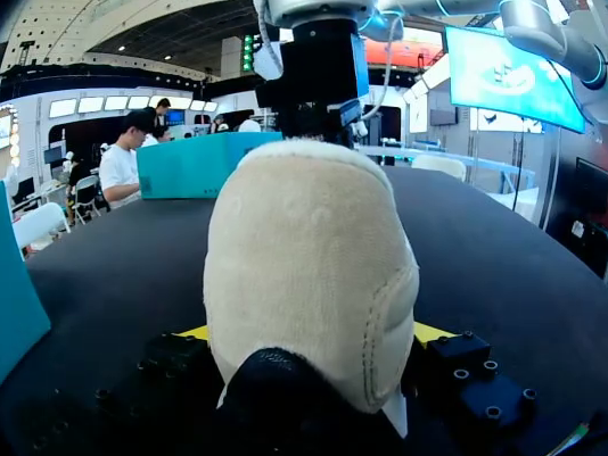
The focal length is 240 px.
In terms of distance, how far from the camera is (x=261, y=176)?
0.07m

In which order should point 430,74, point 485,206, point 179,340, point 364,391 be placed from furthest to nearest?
point 430,74 > point 485,206 > point 179,340 > point 364,391

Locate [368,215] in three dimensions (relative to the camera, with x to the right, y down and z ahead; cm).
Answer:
(1.7, -0.3, 6.2)

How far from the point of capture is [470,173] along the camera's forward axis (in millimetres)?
2539

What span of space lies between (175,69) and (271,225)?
29.000 ft

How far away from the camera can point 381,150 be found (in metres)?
2.09

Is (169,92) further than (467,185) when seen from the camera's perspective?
Yes

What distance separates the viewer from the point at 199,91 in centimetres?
668.8

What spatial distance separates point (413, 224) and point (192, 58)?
28.126 feet

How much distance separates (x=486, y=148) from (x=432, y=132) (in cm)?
232.7

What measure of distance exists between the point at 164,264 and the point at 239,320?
225mm

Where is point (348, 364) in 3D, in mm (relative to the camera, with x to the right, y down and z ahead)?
(11, 36, 55)

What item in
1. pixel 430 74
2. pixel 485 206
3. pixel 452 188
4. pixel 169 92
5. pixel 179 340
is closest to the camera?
pixel 179 340

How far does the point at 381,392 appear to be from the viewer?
59 millimetres

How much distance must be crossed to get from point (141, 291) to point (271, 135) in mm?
588

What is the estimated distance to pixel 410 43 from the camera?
14.818 feet

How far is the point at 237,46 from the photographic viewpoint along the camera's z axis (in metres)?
5.74

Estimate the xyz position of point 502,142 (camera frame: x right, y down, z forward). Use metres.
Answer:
(3.178, -1.411, 2.720)

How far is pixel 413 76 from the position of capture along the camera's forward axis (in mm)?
5565

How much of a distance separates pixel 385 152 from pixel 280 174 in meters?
2.22

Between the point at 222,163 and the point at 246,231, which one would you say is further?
the point at 222,163

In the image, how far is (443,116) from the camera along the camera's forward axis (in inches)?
184.25

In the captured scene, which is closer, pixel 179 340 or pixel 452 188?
pixel 179 340
